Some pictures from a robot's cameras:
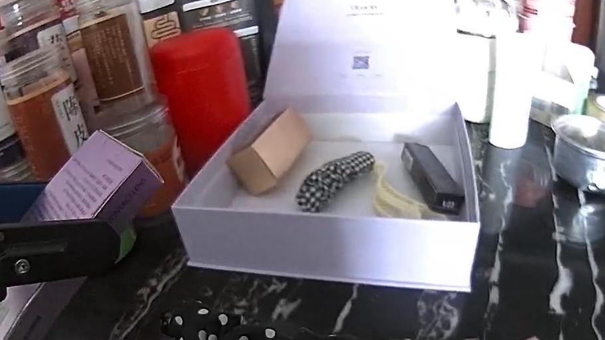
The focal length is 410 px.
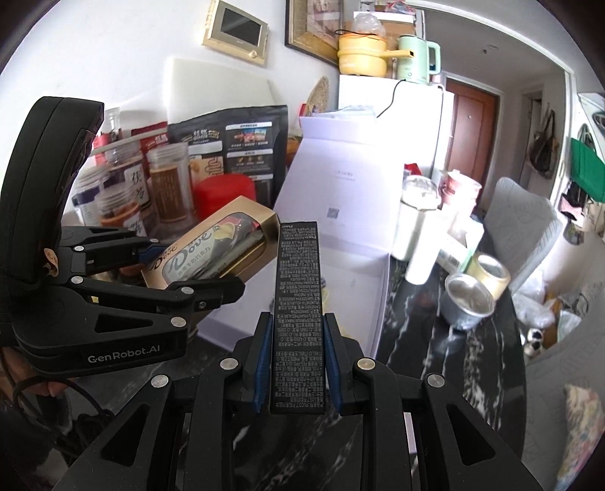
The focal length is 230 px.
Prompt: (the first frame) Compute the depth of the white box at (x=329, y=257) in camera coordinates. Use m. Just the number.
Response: 0.28

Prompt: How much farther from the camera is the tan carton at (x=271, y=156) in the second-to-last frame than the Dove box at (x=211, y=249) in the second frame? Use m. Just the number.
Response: 0.23

